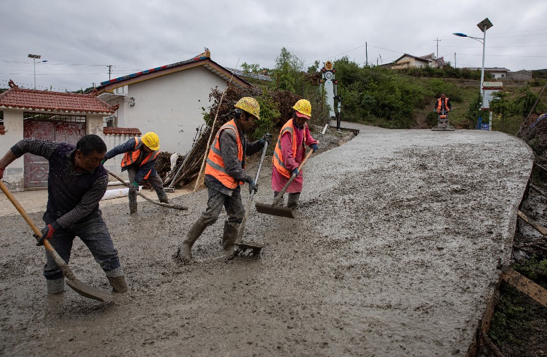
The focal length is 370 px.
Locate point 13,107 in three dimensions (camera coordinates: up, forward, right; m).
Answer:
(1.80, 9.45, -6.61)

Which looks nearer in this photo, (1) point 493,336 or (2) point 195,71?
(1) point 493,336

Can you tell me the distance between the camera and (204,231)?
495cm

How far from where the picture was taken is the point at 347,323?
8.40 ft

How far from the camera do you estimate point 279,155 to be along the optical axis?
4.90 meters

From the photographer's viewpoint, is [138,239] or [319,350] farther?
[138,239]

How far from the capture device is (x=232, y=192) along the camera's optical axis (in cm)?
396

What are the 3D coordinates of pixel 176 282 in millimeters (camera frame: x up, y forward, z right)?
(-949, 3391, -885)

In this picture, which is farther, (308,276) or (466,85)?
(466,85)

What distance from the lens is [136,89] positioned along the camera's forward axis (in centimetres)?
1299

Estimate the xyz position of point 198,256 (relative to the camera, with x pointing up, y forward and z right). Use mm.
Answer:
(-848, 4055, -816)

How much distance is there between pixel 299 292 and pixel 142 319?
122 cm

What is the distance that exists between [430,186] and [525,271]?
6.15 ft

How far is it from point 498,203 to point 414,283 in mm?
2064

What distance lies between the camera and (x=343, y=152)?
8.75 metres

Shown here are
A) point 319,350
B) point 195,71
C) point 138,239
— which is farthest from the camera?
point 195,71

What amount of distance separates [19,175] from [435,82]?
28.7m

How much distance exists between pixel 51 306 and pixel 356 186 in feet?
14.2

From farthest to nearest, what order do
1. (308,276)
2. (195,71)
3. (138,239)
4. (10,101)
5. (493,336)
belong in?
(195,71) → (10,101) → (138,239) → (308,276) → (493,336)

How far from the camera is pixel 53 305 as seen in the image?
304 cm

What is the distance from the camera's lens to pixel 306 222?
15.5 feet

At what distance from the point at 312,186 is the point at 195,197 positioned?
8.31ft

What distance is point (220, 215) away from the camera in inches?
228
